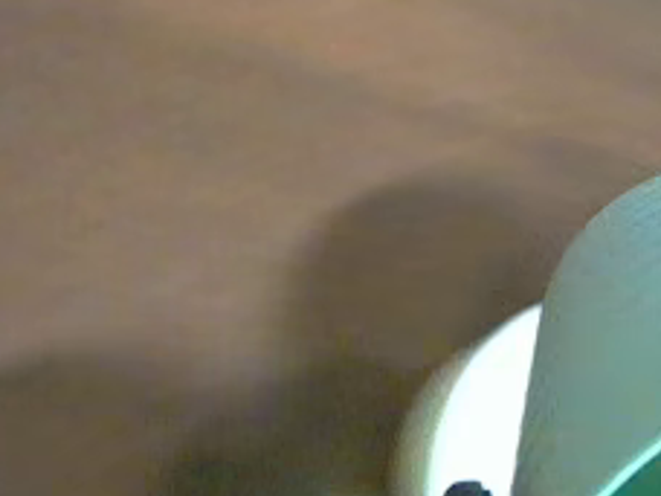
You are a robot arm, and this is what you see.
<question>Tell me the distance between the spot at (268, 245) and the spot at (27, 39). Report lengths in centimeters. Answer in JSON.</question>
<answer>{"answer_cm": 8.7}</answer>
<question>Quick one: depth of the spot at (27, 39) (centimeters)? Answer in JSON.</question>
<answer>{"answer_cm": 27.3}</answer>
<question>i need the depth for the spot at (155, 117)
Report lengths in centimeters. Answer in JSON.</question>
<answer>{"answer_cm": 28.5}</answer>
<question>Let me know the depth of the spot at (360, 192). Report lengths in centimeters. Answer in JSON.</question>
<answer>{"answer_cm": 30.9}</answer>
